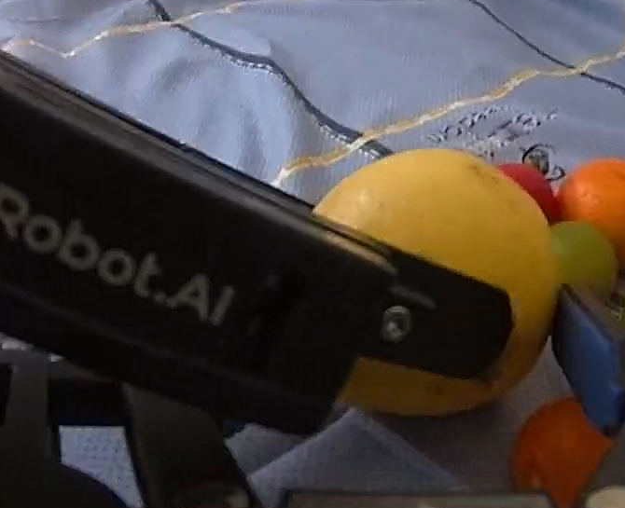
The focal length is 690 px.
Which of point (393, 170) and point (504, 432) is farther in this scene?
point (504, 432)

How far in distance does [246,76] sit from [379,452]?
0.20m

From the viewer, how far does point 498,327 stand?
115 millimetres

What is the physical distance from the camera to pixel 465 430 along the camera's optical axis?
16.4cm

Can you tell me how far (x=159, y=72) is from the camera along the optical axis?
306mm

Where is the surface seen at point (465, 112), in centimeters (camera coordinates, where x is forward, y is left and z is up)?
(29.1, -6.6, 6.1)

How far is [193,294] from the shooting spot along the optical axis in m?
0.06

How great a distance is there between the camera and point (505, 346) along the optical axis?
128mm

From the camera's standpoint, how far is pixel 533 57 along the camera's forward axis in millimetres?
347

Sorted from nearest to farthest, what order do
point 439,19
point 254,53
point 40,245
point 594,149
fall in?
point 40,245 → point 594,149 → point 254,53 → point 439,19

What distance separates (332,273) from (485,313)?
0.06 metres

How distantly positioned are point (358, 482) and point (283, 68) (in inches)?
8.33

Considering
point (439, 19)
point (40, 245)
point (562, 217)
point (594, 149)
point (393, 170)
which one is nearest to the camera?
point (40, 245)

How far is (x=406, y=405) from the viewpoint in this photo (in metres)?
0.14

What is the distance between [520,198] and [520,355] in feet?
0.11

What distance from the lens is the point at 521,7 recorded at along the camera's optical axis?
42.0cm

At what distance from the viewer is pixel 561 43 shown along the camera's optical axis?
0.38 metres

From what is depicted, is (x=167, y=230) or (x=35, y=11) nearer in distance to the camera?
(x=167, y=230)

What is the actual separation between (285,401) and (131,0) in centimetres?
35.5

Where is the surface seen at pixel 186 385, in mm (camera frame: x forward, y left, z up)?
(65, 12, -13)

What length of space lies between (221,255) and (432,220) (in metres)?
0.08

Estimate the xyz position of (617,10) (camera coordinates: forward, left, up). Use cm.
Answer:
(38.4, -18.8, 14.8)

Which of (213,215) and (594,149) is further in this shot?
(594,149)
